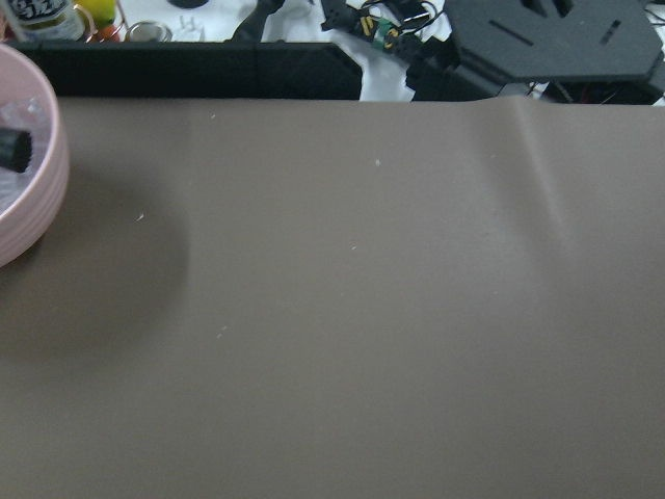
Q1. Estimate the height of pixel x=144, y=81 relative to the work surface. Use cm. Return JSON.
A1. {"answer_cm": 1.5}

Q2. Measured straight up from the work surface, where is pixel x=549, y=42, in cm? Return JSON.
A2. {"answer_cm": 1.6}

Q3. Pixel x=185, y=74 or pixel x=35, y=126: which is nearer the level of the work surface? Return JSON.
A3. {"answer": "pixel x=185, y=74"}

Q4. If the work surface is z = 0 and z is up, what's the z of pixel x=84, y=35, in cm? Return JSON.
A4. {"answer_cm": 2.2}

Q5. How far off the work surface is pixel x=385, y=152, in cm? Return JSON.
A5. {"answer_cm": 0.0}

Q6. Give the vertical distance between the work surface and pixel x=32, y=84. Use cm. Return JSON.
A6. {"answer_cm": 9.0}

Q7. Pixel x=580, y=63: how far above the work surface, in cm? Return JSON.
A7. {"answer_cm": 1.6}

